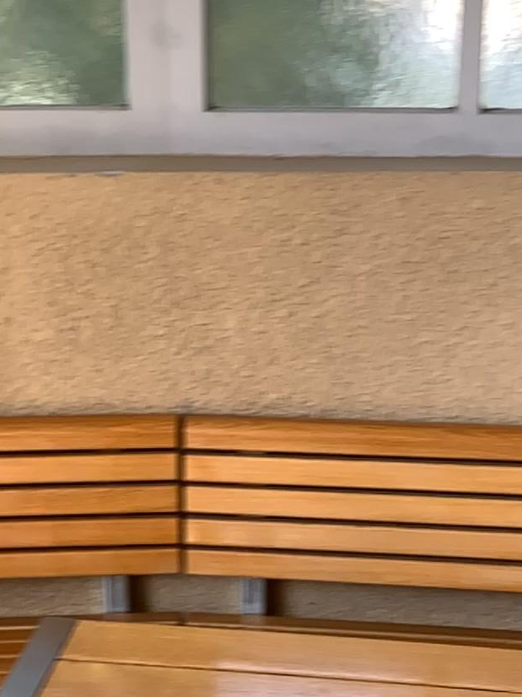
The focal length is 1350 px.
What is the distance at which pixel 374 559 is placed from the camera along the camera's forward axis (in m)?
2.52

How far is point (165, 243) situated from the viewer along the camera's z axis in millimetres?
2456

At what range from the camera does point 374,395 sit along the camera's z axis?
252 centimetres

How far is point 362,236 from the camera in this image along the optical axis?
244cm

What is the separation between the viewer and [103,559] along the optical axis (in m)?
2.55

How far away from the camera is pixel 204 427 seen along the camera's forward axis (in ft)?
8.16

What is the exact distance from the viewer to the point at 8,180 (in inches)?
95.0

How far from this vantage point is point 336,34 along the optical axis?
8.27 ft

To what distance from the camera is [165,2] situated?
2483 millimetres
